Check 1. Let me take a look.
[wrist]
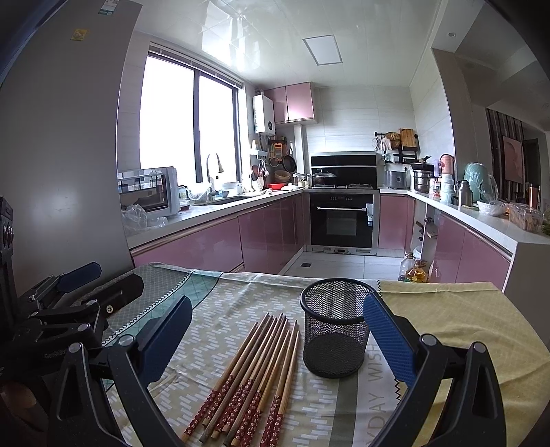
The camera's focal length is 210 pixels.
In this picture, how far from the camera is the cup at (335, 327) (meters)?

It's about 0.19 meters away.

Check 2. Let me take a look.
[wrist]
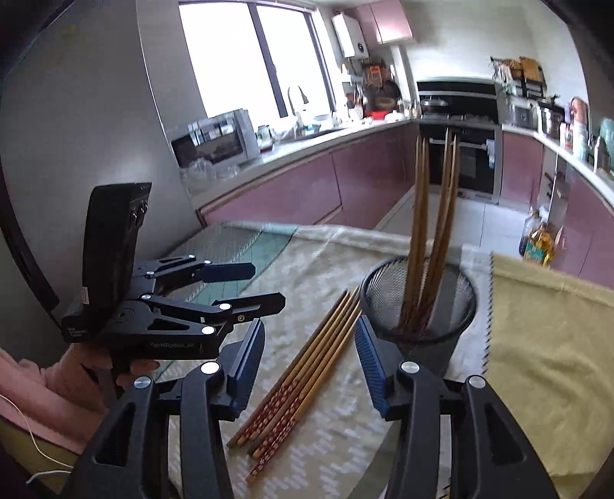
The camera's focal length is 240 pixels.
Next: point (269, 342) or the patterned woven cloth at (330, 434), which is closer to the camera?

The patterned woven cloth at (330, 434) is closer.

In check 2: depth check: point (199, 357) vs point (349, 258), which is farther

Point (349, 258), by depth.

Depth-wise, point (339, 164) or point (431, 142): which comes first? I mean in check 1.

Point (431, 142) is closest.

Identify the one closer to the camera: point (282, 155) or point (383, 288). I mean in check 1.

Pretty sure it's point (383, 288).

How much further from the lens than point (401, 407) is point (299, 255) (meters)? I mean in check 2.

Depth difference is 0.33 meters.

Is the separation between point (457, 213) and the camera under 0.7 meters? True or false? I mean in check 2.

false

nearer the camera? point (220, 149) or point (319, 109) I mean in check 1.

Point (220, 149) is in front.

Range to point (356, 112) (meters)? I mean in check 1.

Estimated at 2.38 meters.

